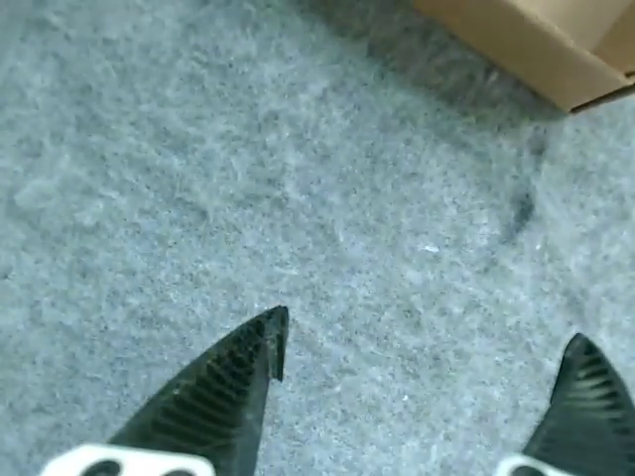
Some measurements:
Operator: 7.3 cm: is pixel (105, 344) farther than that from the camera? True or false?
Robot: True
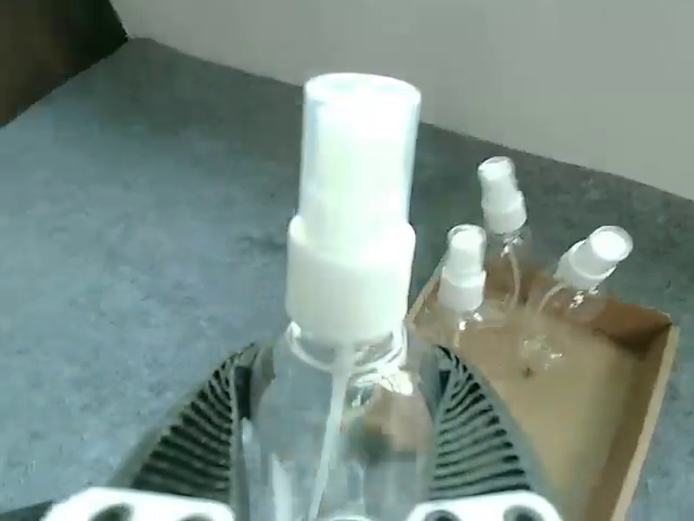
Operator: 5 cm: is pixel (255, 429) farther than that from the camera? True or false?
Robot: True
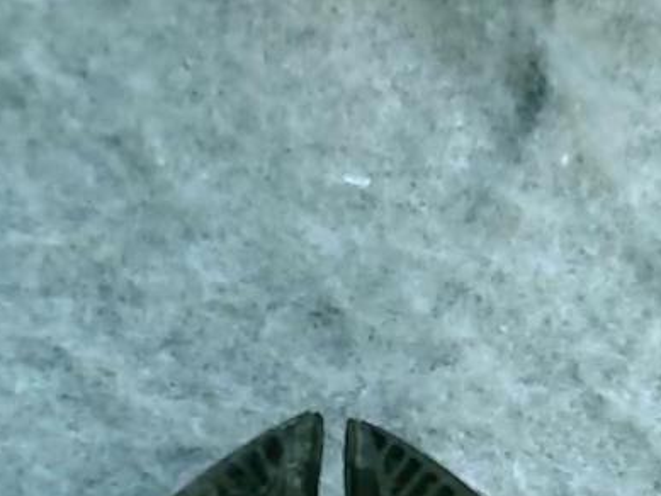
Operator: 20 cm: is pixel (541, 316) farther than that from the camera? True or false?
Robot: False
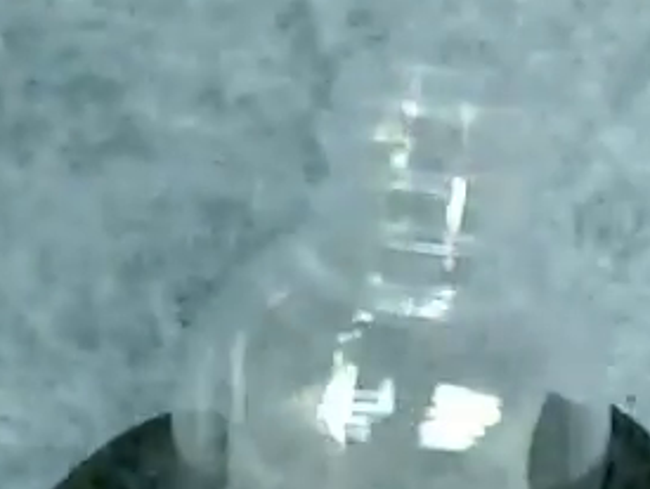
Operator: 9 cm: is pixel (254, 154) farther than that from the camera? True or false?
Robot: True
